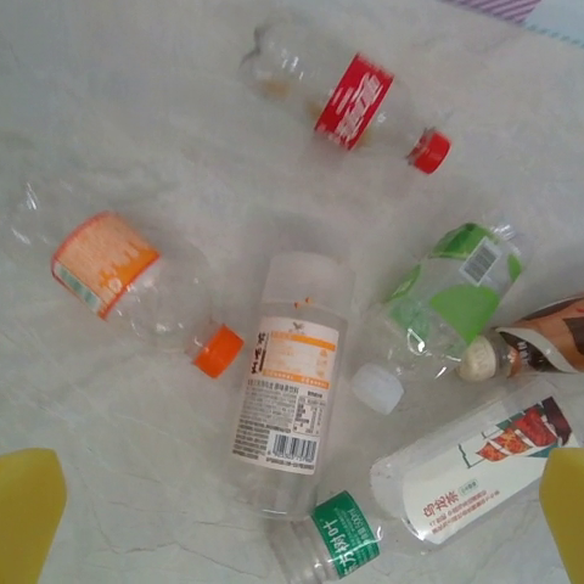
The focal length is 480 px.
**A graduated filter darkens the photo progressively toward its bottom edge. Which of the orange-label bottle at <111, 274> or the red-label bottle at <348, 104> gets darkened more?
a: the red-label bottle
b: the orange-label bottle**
b

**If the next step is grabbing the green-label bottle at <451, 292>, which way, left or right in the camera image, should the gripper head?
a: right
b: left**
a

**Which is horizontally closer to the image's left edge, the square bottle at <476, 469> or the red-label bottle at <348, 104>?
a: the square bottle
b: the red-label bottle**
b

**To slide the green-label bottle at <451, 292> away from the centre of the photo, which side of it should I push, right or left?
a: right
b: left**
b

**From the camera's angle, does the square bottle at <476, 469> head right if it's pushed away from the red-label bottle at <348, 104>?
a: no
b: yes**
b

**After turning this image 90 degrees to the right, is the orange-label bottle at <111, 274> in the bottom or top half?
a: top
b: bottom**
a

